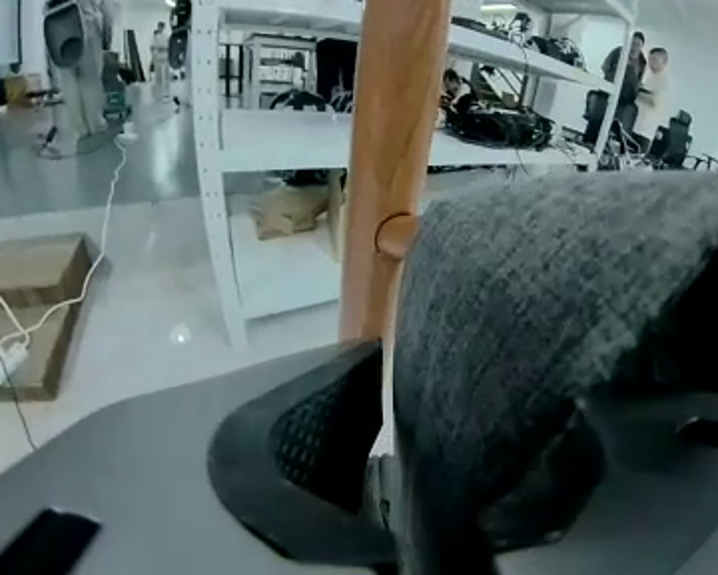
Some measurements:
Q: Is the surface at [391, 140] nearer the camera than the surface at [194, 222] is? Write 1 for yes and 0 for no.
A: 1
Q: What's the camera's distance to the surface at [248, 278], in meters? Digits only.
A: 1.005
Q: Tell me the distance between the surface at [391, 140] and the surface at [449, 144]. [meters] Digits only.
A: 0.974
Q: Work out how far the surface at [443, 140] is from the camera's viewpoint. [meters] Digits only.
A: 0.946
Q: What distance separates the surface at [172, 364] from the camera, in meters? Digits only.
A: 0.929
Q: Is the surface at [449, 144] less than 2 metres away from where the picture was taken? Write 1 for yes and 0 for no.
A: 1
